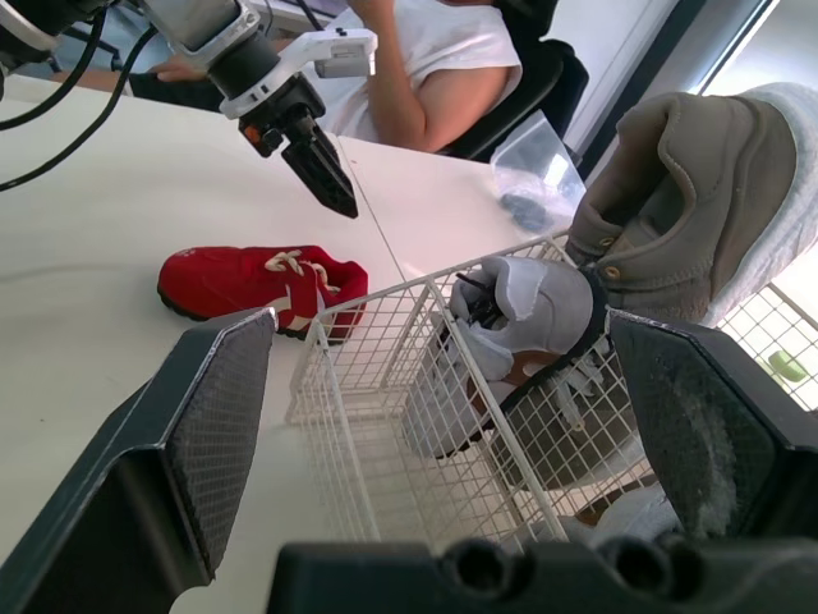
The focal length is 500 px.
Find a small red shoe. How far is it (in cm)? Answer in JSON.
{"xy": [206, 282], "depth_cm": 37.4}
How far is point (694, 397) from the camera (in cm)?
7.2
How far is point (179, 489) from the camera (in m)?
0.061
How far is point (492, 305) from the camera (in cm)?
26.8
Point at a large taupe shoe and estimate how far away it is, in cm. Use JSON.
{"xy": [697, 179], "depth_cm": 21.7}
